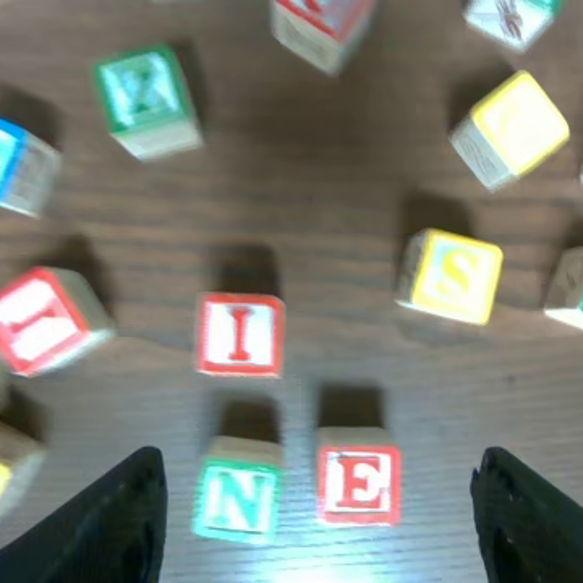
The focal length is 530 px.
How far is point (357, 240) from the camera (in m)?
0.229
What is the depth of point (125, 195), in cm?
22.4
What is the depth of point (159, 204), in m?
0.225
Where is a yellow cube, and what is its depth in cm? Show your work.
Pixel: (451, 266)
Opposite edges: (440, 314), (459, 237)
Size in pixels = √((459 − 440)² + (314 − 237)²) = 79 px
Actual size ≈ 3.0 cm
Depth = focal length × actual size ÷ size in pixels = 530 × 3.0 ÷ 79 = 20.1 cm
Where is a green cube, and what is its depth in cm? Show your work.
Pixel: (141, 81)
Opposite edges: (134, 53), (161, 156)
Size in pixels = √((161 − 134)² + (156 − 53)²) = 106 px
Actual size ≈ 4.1 cm
Depth = focal length × actual size ÷ size in pixels = 530 × 4.1 ÷ 106 = 20.5 cm
